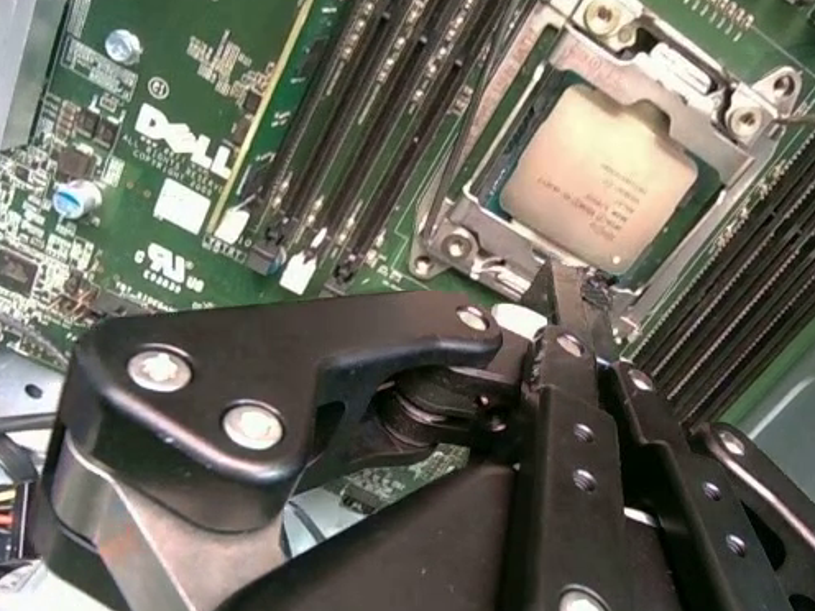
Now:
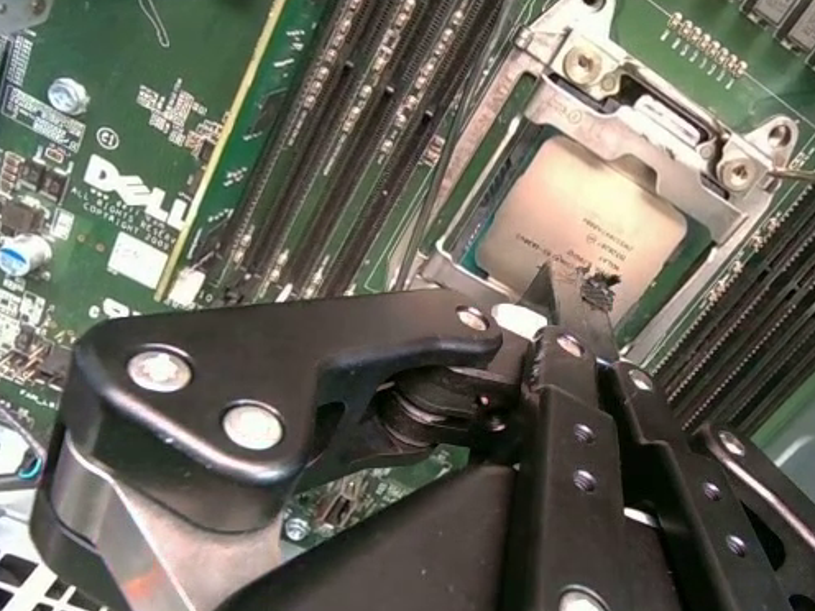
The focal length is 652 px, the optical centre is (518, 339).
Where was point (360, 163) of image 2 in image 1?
[393, 111]
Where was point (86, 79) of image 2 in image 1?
[140, 31]
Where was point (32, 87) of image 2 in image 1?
[89, 39]
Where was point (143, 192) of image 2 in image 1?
[190, 140]
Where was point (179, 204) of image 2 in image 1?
[223, 151]
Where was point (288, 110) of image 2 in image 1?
[327, 61]
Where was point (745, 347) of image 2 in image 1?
[751, 291]
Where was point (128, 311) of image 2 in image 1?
[170, 258]
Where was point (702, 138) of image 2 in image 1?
[712, 88]
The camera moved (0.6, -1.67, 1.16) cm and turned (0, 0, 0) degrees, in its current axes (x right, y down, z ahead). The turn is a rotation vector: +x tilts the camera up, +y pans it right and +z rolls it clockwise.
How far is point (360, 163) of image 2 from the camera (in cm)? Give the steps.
Same point in image 1: (393, 111)
Lens distortion: small
With the camera's turn undone = (393, 111) rotated by (0, 0, 0) degrees = (393, 111)
Parallax in y = 111 - 163 = -52 px
Pixels from centre = 111 - 339 = -228 px
Depth = (focal length · move down - pixels from centre · move ahead) / parallax = (652 · (-1.67) - (-228) · 1.16) / (-52) = (-1088.84 - (-264.48)) / (-52) = -824.36 / (-52) = 15.9 cm
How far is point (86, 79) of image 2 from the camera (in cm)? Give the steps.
Same point in image 1: (140, 31)
Lens distortion: small
With the camera's turn undone = (140, 31) rotated by (0, 0, 0) degrees = (140, 31)
Parallax in x = 140 - 86 = 54 px
Pixels from centre = 140 - 518 = -378 px
Depth = (focal length · move right - pixels from centre · move ahead) / parallax = (652 · 0.6 - (-378) · 1.16) / 54 = (391.2 - (-438.48)) / 54 = 829.68 / 54 = 15.4 cm
